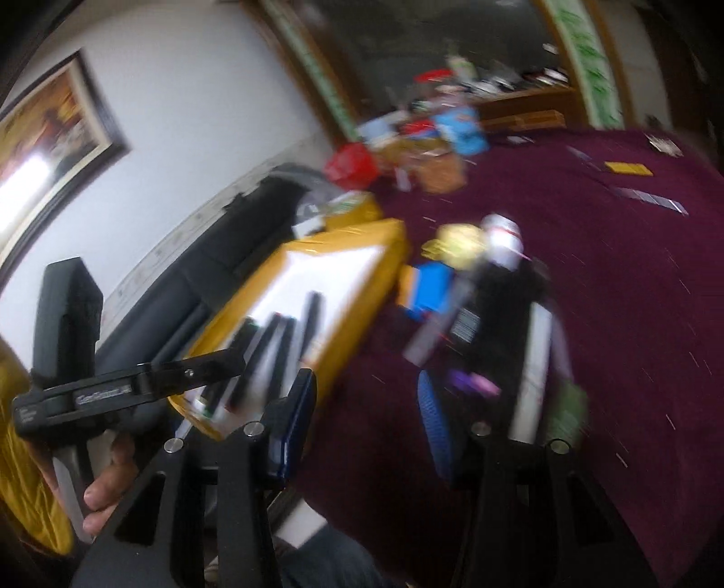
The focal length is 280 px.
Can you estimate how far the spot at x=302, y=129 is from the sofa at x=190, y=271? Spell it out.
one hundred twenty-three centimetres
